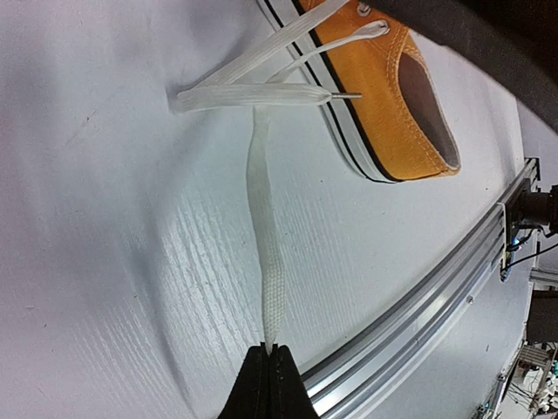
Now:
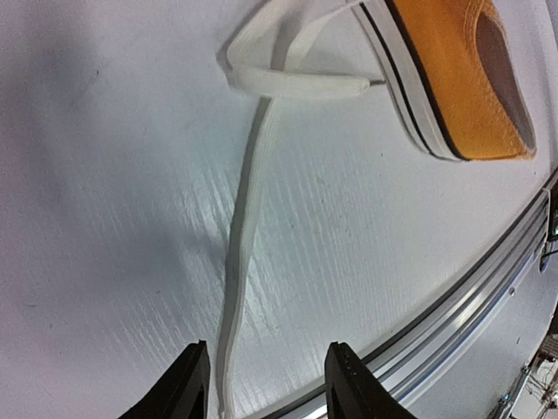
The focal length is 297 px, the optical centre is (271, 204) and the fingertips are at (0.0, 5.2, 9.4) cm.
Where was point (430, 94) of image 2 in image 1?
[359, 127]
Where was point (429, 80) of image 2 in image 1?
[358, 115]
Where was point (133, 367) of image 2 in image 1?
[114, 364]
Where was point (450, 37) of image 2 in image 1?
[374, 77]
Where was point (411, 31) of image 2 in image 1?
[341, 75]
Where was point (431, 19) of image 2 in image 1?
[357, 63]
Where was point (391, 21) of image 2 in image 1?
[324, 67]
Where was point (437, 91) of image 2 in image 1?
[365, 123]
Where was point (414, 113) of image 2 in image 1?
[348, 144]
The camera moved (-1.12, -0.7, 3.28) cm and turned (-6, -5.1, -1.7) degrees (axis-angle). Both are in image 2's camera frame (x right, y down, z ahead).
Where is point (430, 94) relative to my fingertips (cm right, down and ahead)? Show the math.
In image 1: (359, 127)
Lens distortion: too large to triangulate
Depth by eye ≈ 13.8 cm
Right of the camera ≈ 8.6 cm
Down from the camera ≈ -5.9 cm
Offset = (right, down, depth) - fingertips = (8.6, -5.9, 13.8) - (0.0, 5.2, 9.4) = (8.6, -11.1, 4.4) cm
Would the fingertips close on that exact spot? no
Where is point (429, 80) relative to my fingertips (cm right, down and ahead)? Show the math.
In image 1: (358, 115)
Lens distortion: too large to triangulate
Depth by eye ≈ 13.4 cm
Right of the camera ≈ 8.4 cm
Down from the camera ≈ -6.6 cm
Offset = (right, down, depth) - fingertips = (8.4, -6.6, 13.4) - (0.0, 5.2, 9.4) = (8.4, -11.8, 4.0) cm
Would the fingertips close on that exact spot? no
